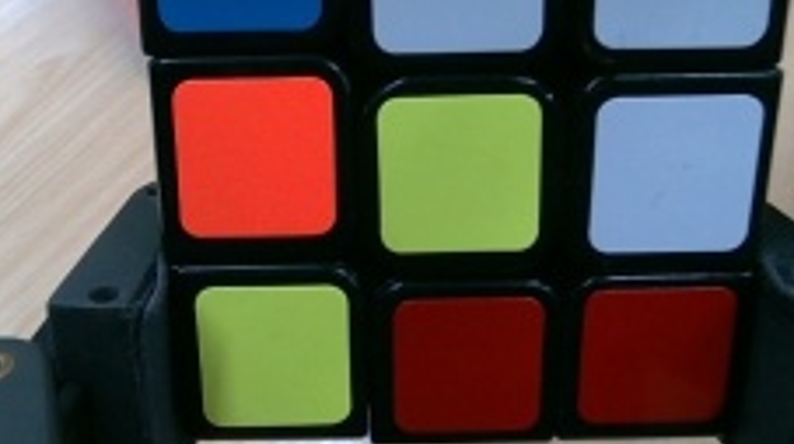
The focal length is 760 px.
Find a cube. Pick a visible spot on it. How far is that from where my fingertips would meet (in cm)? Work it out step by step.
Where the fingertips would meet: pixel (427, 226), depth ~ 11.2 cm
Cube: pixel (459, 145), depth ~ 7.7 cm
Ahead = object depth - fingertip depth = 7.7 - 11.2 = -3.5 cm
Right of the fingertips ~ 0.0 cm
Down from the fingertips ~ -0.9 cm
Total distance = sqrt(ahead**2 + right**2 + down**2) = sqrt((-3.5)**2 + 0.0**2 + (-0.9)**2) = 3.6 cm
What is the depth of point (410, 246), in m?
0.080
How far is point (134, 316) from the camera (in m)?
0.072
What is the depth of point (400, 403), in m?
0.084
